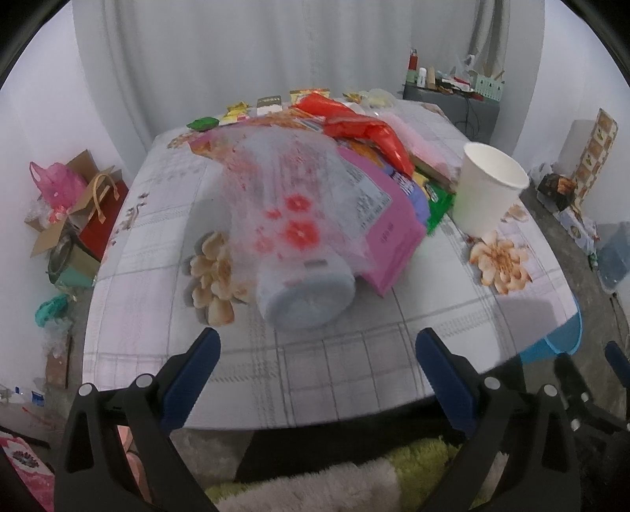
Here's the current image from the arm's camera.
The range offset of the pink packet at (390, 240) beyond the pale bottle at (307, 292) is 3 cm.
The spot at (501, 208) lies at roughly 17 cm from the camera.
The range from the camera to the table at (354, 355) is 17 cm.
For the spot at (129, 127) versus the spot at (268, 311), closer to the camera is the spot at (268, 311).
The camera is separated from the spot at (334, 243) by 13 cm.
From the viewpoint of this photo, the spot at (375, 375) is 16 cm away.
